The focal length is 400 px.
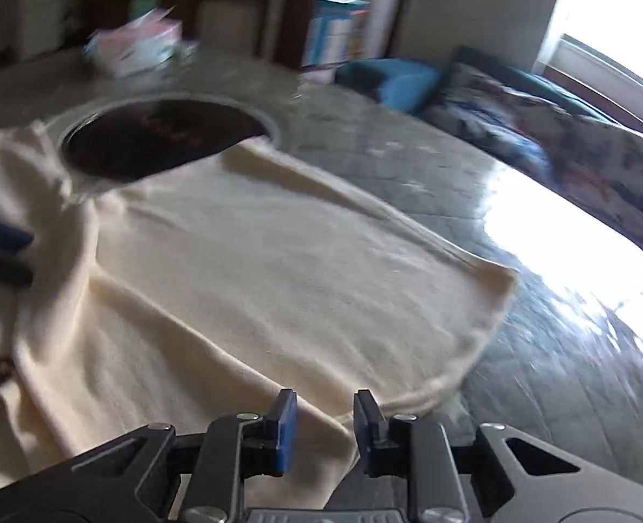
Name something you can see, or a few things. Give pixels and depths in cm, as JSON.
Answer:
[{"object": "round black hob", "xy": [161, 135], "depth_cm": 40.8}]

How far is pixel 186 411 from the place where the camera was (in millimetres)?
148

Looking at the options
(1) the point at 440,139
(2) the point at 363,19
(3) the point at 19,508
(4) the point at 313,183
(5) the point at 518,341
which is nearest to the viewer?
(3) the point at 19,508

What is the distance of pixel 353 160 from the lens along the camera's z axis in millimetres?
434

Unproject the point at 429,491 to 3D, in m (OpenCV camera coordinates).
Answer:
(0.019, 0.039, 0.059)

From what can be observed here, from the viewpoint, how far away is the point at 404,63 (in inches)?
64.31

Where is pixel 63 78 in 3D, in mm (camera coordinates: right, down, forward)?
(-436, -325, 534)

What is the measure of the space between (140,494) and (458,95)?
1934 millimetres

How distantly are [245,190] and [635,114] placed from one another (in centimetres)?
263.8

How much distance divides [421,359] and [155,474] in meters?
0.191

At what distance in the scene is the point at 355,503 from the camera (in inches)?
5.75

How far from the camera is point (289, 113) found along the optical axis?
51.1cm

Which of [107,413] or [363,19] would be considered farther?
[363,19]

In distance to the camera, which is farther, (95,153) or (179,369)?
(95,153)

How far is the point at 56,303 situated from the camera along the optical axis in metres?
0.179

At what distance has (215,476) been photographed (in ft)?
0.211

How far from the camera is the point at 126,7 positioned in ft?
9.312

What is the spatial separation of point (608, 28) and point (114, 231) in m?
2.899
